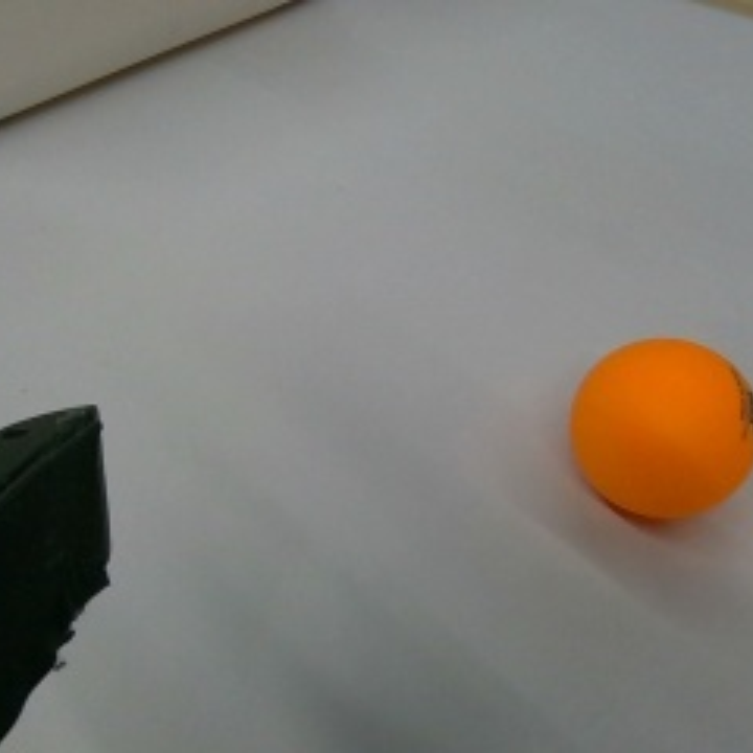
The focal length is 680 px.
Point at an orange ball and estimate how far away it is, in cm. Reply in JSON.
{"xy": [663, 428], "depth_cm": 14.0}
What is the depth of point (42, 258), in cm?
22.7
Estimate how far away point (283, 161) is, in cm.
26.0
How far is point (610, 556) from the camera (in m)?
0.154
